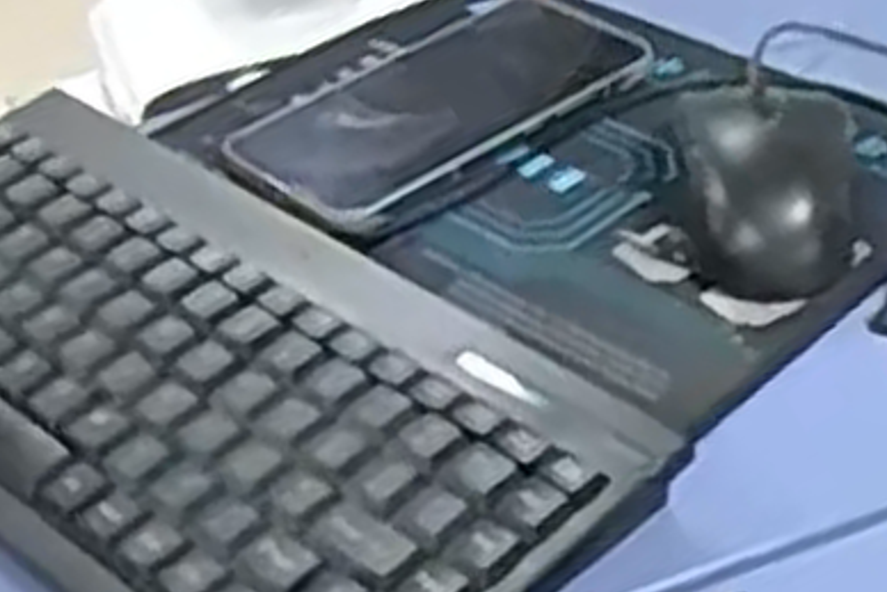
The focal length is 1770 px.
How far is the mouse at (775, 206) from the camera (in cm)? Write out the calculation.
Edges: (763, 85), (763, 302)
Real span ≈ 7.3 cm
Span in pixels = 302 - 85 = 217 px
Distance = focal length · real span / span in pixels = 1770 · 7.3 / 217 = 59.5 cm
